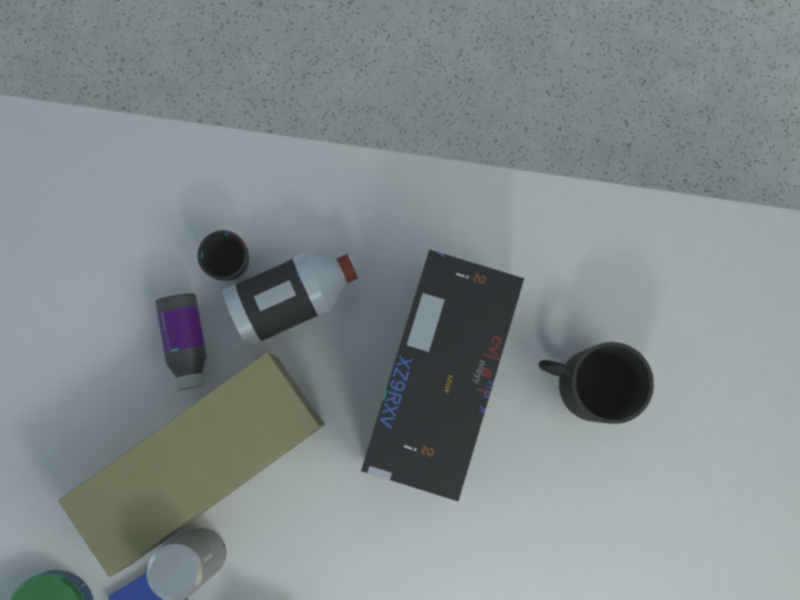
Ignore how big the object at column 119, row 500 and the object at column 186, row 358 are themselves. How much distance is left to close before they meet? 18mm
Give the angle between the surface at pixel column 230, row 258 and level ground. 0 deg
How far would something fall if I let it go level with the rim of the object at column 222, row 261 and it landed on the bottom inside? 41mm
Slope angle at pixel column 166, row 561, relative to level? 0 deg
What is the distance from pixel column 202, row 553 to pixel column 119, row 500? 106mm
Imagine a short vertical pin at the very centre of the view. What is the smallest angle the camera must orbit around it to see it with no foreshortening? 83 deg
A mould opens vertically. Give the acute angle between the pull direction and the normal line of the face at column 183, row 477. 0 deg
